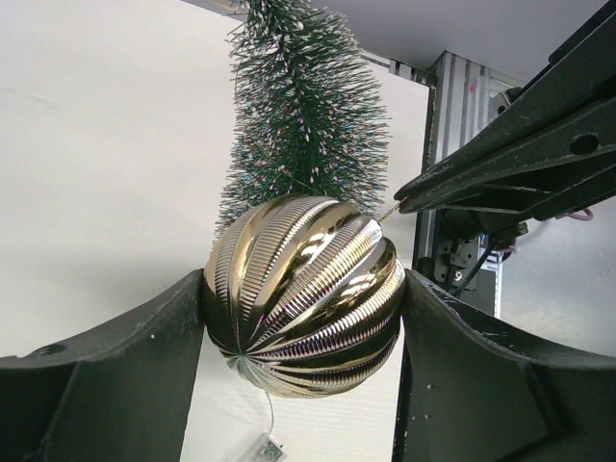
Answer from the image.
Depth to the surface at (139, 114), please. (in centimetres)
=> 49.3
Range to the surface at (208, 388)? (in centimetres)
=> 43.3
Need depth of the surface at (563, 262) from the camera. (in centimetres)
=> 61.2
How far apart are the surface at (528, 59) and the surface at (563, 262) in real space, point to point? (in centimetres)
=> 35.5
